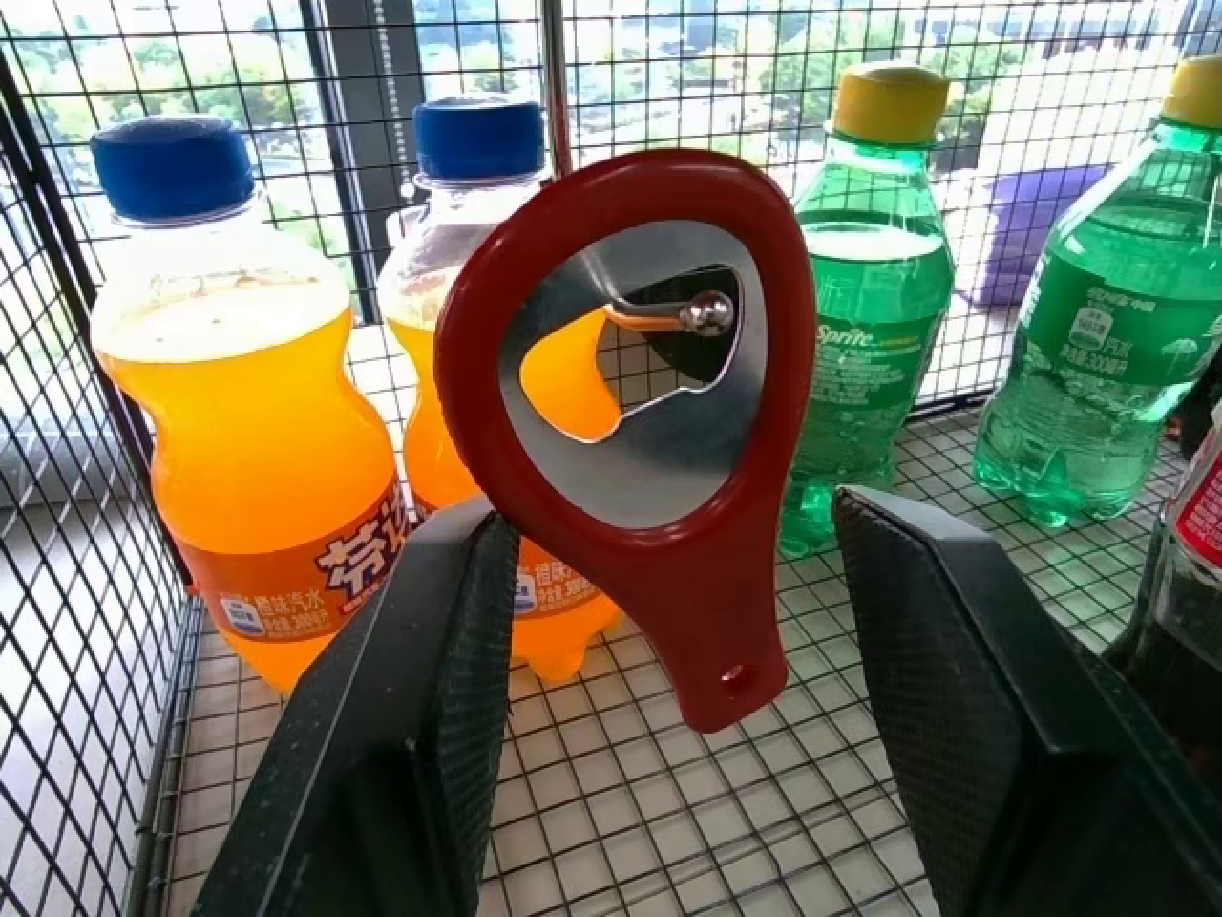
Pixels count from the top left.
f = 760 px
[request] To stop the cap at 888,100 from being pushed sideways into the red bottle opener, which side of the cap at 888,100 should a stopper go on, left or right, as the camera sees it?
[reply] left
[request] Would the lens need a longer focus distance for the red bottle opener than for the cap at 888,100?
[reply] no
[request] If I add a logo on one half, which half makes it overlap the cap at 888,100, left or right?
[reply] right
